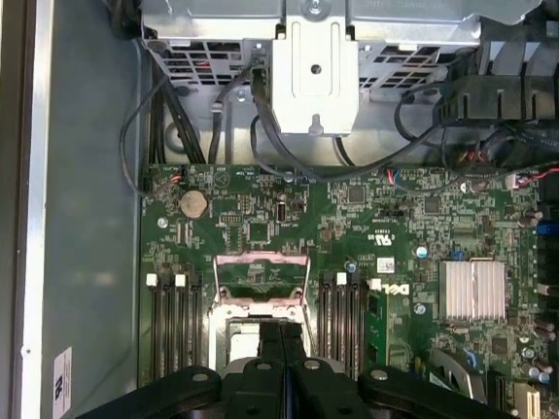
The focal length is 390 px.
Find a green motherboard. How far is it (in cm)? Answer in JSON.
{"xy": [360, 259], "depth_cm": 29.1}
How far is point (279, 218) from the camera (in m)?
0.28
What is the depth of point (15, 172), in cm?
14.2
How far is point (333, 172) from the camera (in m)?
0.29
